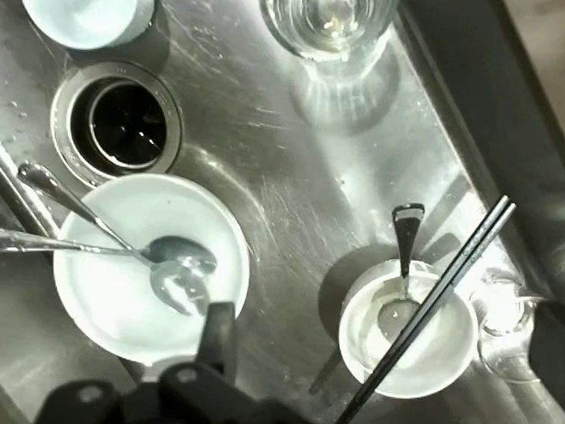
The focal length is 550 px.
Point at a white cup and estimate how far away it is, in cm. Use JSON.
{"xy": [87, 25], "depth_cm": 40.8}
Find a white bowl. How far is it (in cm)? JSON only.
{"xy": [153, 206], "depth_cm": 46.2}
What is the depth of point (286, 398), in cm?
55.9
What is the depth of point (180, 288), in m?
0.487
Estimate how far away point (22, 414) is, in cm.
39.6
